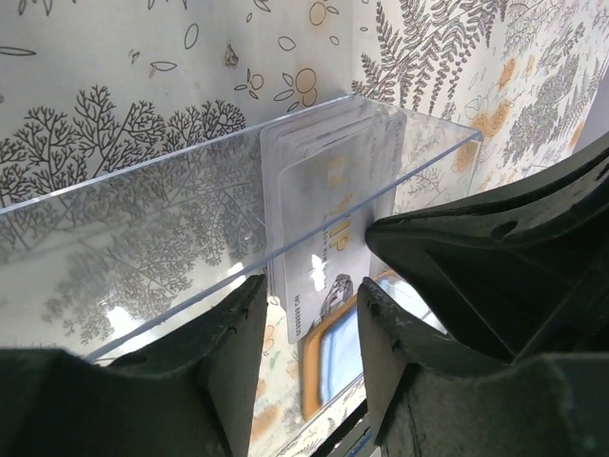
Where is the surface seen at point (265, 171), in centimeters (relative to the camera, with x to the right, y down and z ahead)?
(-1.5, -2.2, 15.9)

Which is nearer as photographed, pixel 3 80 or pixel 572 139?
pixel 3 80

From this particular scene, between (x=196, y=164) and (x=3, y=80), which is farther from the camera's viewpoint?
(x=196, y=164)

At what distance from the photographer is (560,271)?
0.109m

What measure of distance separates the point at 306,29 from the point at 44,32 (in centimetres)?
8.7

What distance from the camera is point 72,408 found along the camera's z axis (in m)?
0.037

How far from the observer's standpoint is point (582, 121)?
56.4 centimetres

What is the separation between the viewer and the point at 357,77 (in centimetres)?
18.4

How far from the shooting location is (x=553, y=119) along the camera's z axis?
44.6 centimetres

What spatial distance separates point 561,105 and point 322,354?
0.395 meters

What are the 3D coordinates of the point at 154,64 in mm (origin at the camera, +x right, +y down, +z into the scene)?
(-43, -47, 119)

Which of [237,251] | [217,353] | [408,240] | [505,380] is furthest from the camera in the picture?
[237,251]

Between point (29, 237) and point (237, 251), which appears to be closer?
point (29, 237)

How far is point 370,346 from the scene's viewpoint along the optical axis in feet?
0.345

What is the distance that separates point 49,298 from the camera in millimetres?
126

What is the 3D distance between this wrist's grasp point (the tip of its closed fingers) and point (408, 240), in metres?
0.042

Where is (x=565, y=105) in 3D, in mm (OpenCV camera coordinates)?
(299, -141, 458)

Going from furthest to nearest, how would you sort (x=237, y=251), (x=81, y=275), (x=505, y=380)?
(x=237, y=251), (x=81, y=275), (x=505, y=380)

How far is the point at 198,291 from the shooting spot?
17.1 centimetres

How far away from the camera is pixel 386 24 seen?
0.182 metres

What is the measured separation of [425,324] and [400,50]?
148 mm

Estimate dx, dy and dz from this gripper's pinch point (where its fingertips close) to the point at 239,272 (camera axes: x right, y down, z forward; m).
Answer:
(-0.028, -0.002, 0.017)

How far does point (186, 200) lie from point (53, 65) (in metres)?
0.058

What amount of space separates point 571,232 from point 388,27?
128 millimetres

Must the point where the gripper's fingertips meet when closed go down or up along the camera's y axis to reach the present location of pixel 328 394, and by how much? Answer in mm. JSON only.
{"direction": "down", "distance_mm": 103}

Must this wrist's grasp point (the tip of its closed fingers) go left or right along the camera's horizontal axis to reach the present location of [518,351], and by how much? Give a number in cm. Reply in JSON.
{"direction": "right", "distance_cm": 6.9}

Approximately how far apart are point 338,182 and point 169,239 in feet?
0.212
